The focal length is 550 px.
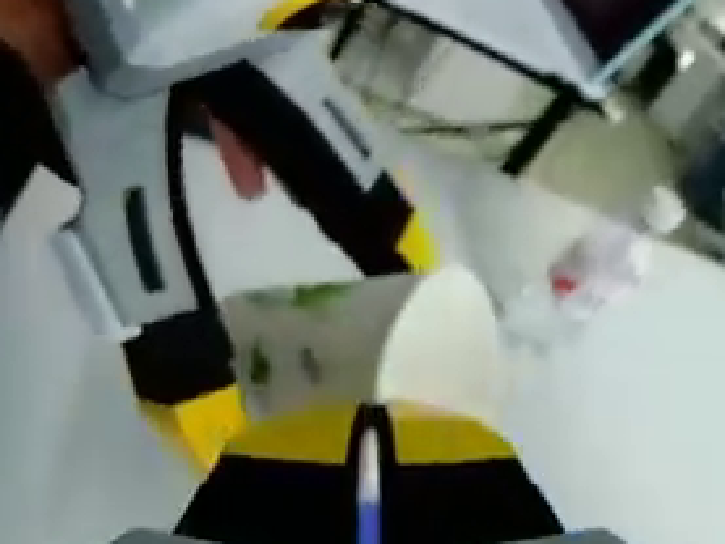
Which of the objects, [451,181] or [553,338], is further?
[451,181]

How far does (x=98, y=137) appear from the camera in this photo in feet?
0.398

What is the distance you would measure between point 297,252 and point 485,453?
0.330 meters

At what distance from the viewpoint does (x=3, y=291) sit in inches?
11.01

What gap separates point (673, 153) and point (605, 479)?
3.798m

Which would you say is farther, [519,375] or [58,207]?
[519,375]

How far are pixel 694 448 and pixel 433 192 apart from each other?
39.0 cm

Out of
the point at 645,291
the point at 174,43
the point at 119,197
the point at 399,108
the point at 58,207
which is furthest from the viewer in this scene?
the point at 399,108

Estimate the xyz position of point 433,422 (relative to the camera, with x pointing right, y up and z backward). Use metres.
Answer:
(0.014, -0.031, -0.110)

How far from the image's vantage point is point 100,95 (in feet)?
0.396

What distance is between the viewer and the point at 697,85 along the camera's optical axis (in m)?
3.308

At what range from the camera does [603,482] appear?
16.00 inches

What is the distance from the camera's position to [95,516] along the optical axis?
24.0 cm

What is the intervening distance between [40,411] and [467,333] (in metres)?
0.229

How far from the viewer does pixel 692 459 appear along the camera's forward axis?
1.546 ft

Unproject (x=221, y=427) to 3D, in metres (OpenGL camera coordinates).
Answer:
(-0.037, -0.042, -0.141)

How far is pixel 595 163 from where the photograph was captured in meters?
2.713

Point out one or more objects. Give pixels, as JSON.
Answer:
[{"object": "thin blue-and-white pen", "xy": [367, 511]}]
